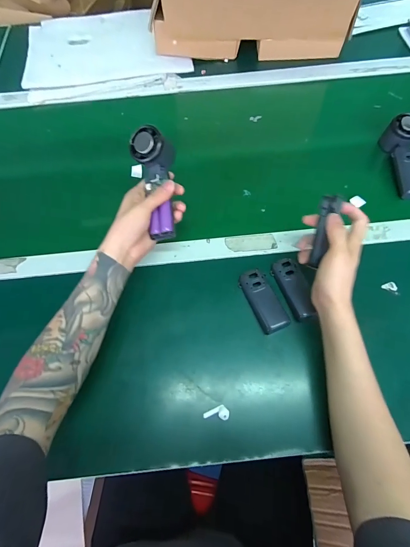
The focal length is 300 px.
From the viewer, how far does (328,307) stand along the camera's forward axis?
0.387 m

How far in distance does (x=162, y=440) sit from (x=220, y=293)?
9.09 inches

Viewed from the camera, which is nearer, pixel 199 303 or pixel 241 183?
pixel 199 303

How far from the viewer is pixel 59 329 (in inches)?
15.13

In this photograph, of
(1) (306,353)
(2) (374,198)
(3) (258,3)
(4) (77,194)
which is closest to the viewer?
(1) (306,353)

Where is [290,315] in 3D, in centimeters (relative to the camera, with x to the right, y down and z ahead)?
(13.4, 6.6, 46.9)

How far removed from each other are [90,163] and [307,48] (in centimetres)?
58.8

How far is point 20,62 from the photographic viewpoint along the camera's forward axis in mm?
736

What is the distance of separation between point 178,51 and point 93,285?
63.3 cm

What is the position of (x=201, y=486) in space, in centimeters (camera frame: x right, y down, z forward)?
(-0.7, 46.4, 65.5)

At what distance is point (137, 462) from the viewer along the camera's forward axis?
1.366 feet

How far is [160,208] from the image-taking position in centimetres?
45.1

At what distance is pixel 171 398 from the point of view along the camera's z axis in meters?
0.444

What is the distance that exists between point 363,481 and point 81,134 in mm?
847

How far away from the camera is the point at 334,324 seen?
1.255 feet

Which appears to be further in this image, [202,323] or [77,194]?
[77,194]

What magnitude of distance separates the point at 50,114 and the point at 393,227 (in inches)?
30.02

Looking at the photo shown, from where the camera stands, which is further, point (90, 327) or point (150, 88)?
point (150, 88)

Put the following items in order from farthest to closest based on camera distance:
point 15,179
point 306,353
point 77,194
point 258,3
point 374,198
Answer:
point 77,194, point 15,179, point 258,3, point 374,198, point 306,353

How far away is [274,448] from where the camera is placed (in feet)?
1.337

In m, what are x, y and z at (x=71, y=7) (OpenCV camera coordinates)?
(-0.400, -0.797, 0.906)

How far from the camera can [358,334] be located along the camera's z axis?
377 millimetres
